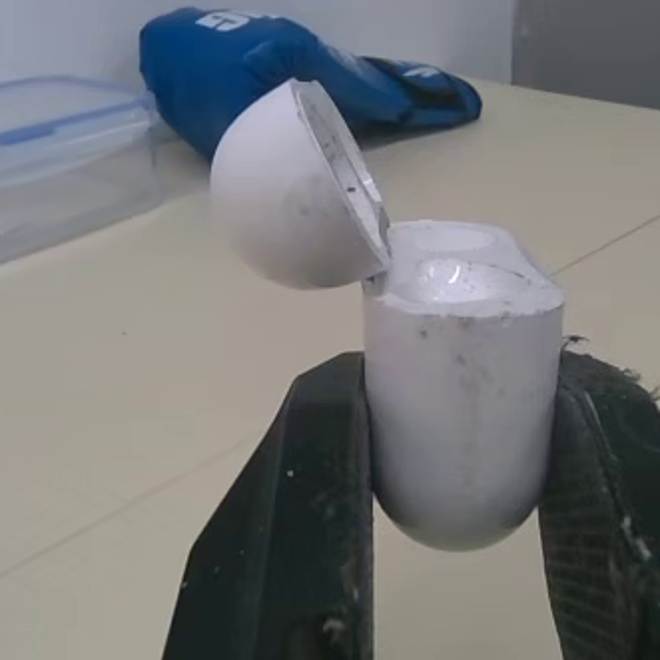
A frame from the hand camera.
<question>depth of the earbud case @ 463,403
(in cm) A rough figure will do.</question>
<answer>Roughly 7 cm.</answer>
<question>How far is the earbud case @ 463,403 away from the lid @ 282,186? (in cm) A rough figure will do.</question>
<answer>Around 3 cm.</answer>
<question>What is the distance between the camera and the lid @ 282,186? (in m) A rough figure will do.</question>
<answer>0.07 m, roughly.</answer>
